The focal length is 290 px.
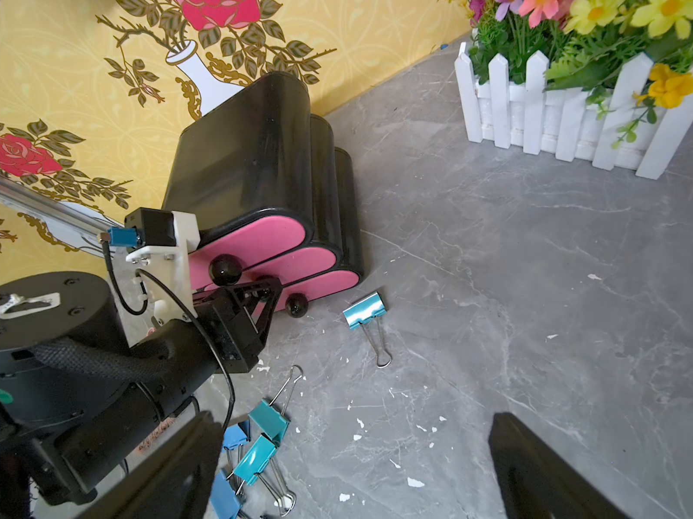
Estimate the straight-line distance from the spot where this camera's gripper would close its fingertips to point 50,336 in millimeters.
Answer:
160

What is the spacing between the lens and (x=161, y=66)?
51.4cm

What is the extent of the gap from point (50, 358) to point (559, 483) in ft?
0.692

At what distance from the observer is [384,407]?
0.323 meters

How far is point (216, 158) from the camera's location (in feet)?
1.060

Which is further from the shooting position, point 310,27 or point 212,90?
point 212,90

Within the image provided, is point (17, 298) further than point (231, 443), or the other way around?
point (231, 443)

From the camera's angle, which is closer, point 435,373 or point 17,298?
point 17,298

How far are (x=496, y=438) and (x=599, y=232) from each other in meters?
0.300

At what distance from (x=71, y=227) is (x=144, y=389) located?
81.0 centimetres

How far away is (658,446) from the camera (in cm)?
22.1

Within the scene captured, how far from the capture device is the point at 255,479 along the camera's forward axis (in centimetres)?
35.2

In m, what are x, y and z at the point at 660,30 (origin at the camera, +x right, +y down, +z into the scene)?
(0.180, -0.123, 0.166)

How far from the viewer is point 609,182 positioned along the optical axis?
0.304m

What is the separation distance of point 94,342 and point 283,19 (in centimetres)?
51.6

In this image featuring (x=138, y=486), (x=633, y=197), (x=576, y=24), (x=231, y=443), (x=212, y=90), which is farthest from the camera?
(x=212, y=90)

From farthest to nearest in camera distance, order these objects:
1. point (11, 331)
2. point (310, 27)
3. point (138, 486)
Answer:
point (310, 27) → point (11, 331) → point (138, 486)

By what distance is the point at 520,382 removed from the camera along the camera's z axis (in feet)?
0.903

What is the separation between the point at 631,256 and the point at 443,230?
0.177 m

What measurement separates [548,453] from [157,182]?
2.787ft

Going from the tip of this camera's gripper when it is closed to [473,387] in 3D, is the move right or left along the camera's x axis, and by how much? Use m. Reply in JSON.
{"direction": "right", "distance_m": 0.126}

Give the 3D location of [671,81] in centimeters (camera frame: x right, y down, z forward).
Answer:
(23.7, -12.1, 21.0)

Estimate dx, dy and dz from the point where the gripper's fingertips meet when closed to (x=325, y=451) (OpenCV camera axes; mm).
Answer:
(-25, 154, 239)

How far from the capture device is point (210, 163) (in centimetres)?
32.6

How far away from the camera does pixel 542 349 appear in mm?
277

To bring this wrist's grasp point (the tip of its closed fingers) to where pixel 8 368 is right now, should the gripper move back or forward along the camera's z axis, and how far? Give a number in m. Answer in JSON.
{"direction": "forward", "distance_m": 0.047}

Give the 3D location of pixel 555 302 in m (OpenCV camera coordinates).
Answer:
(0.207, 0.040, 0.286)
